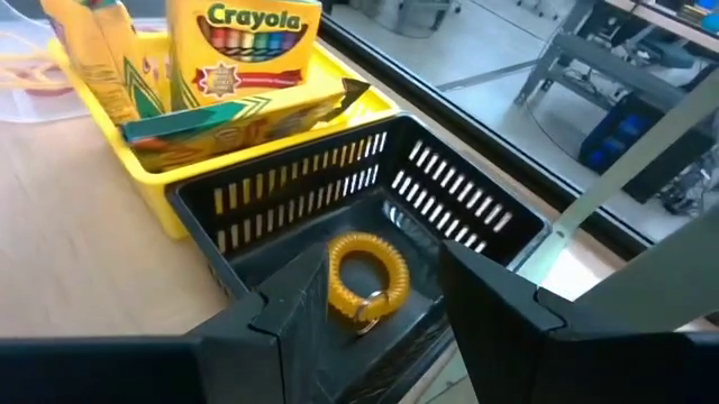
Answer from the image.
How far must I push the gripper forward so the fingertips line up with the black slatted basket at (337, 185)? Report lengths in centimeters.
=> 11.0
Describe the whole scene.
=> A gripper is positioned over storage containers on a light wood-coloured surface, with its two dark jaws open at the bottom of the view. The containers hold a few small items, including art supplies. Beyond a dark-framed edge, a light floor with equipment and cables can be seen.
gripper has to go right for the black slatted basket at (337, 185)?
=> no
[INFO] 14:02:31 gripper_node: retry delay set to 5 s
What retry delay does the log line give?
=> 5 s
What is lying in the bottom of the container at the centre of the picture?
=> It is a yellow coiled band with a metal ring attached, like a wrist key holder.
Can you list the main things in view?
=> There is a black basket, a yellow coiled ring, a yellow bin holding Crayola boxes, a clear container, and the dark jaws of a gripper.
